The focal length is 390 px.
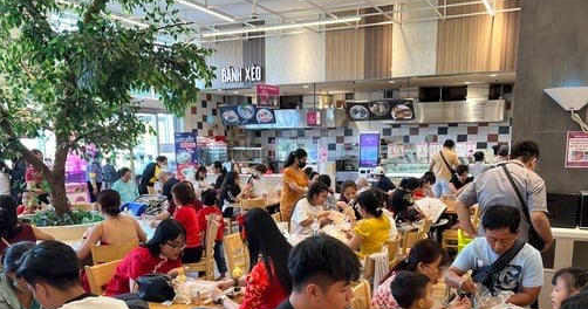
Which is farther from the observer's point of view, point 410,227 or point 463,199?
point 410,227

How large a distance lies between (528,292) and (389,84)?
819 centimetres

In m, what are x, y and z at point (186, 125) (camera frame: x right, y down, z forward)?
(-3.13, -0.84, 11.35)

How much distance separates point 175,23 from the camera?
12.0ft

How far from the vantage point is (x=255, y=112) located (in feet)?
34.0

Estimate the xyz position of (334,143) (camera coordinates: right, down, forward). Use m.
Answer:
(1.17, -0.33, 11.29)

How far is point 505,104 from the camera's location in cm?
879

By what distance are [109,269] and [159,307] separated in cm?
56

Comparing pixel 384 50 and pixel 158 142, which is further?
pixel 158 142

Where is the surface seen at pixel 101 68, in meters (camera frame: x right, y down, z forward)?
(-1.44, -0.64, 2.89)

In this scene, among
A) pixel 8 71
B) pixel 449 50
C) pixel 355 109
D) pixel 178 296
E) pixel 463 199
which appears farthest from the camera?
pixel 355 109

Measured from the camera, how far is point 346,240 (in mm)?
3813

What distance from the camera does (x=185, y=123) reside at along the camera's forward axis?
37.0 feet

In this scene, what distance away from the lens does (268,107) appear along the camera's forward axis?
9249 millimetres

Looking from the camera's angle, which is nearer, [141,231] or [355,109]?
[141,231]

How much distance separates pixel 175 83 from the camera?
3304 millimetres

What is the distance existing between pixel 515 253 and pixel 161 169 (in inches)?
261

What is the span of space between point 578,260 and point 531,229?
38.0 inches

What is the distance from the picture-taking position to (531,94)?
11.9 ft

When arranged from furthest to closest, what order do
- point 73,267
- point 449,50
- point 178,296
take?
point 449,50
point 178,296
point 73,267

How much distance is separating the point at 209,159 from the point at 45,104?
690 cm

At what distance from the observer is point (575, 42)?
11.4ft

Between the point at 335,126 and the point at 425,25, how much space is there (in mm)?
3500
